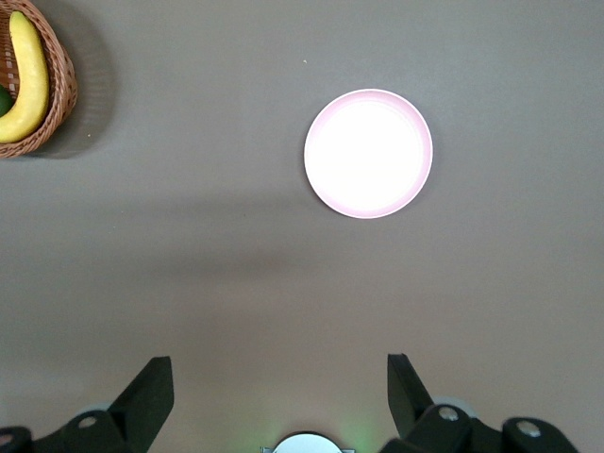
**Determine whether the pink plate is narrower than 5 in.**
No

**Say how far the banana at (x=27, y=80) is from the pink plate at (x=368, y=154). Roughly is fine.**
~20 in

**How far is the banana from me, looking through this camera? Roughly is fine.**
The banana sits about 21 in away.

**From where this photo was taken, how far away is the pink plate? Roughly is fine.**
Maybe 23 in.

